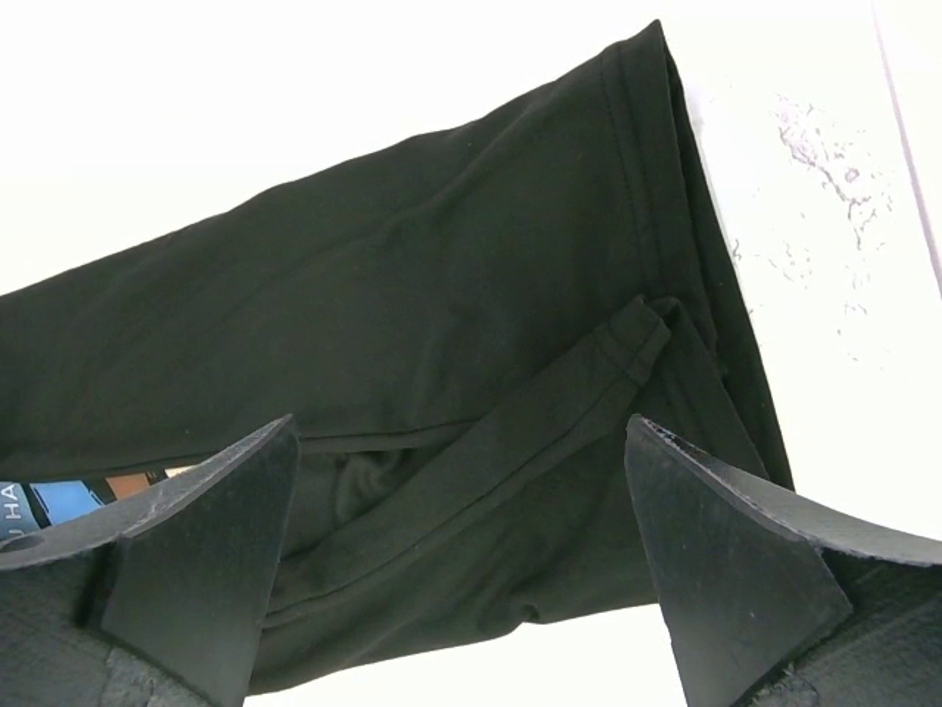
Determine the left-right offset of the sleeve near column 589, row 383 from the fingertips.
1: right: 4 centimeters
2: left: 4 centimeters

1

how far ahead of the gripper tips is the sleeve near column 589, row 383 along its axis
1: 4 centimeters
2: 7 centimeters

1

